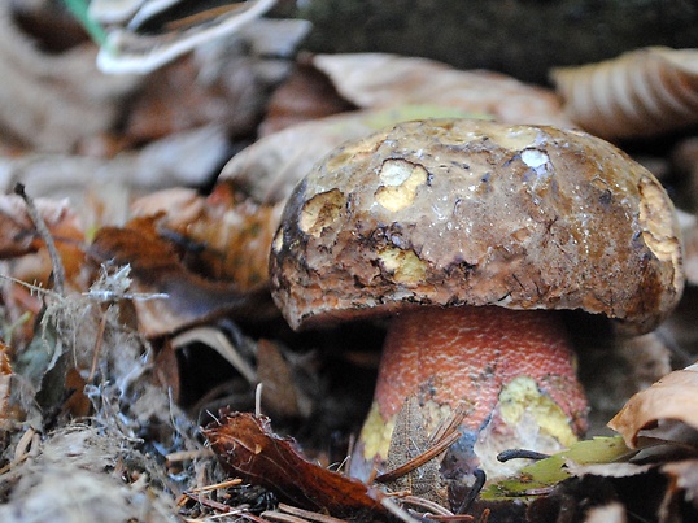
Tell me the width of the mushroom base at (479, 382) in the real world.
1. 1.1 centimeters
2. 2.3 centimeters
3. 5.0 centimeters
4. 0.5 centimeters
3
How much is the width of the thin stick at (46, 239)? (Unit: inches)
0.1 inches.
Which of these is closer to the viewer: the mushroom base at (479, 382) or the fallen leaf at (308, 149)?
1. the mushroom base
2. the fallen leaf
1
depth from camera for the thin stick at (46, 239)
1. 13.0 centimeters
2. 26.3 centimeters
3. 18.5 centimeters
2
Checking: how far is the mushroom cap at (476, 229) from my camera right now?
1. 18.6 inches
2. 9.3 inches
2
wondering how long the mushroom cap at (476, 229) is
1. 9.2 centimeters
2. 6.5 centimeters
1
